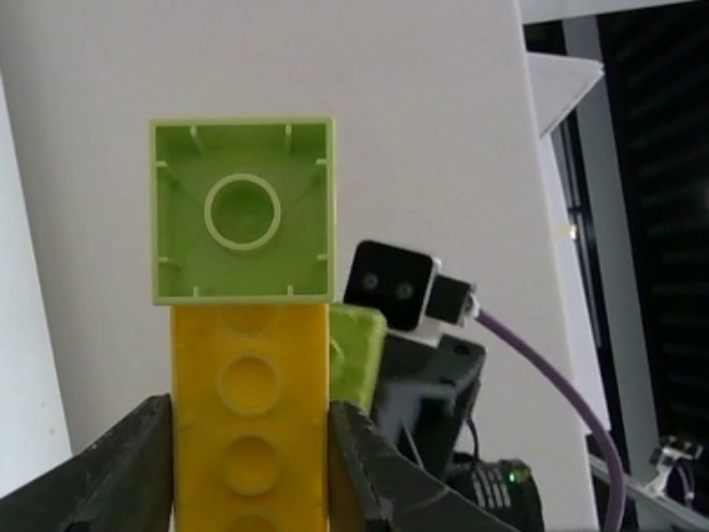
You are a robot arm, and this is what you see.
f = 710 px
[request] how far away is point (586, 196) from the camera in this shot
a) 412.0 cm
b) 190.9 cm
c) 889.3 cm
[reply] a) 412.0 cm
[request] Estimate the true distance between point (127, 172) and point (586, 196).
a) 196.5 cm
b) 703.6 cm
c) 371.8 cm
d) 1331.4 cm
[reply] c) 371.8 cm
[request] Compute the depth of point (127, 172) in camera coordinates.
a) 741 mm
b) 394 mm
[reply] a) 741 mm
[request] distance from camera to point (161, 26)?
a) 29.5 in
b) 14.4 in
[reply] a) 29.5 in
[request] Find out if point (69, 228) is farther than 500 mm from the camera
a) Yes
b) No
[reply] a) Yes
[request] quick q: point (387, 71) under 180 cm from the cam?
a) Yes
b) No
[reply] a) Yes
